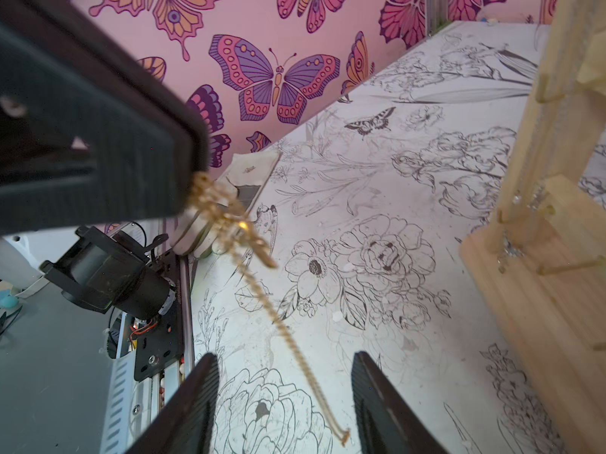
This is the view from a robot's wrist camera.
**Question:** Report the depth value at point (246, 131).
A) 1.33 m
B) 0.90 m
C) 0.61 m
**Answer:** C)

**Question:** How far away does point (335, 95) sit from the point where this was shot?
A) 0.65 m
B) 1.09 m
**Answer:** A)

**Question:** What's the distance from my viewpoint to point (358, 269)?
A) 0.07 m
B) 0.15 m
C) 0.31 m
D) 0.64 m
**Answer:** C)

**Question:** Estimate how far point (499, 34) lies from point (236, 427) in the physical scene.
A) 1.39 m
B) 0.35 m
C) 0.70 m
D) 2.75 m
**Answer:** C)

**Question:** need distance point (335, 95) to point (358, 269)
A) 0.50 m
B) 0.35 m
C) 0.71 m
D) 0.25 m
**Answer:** A)

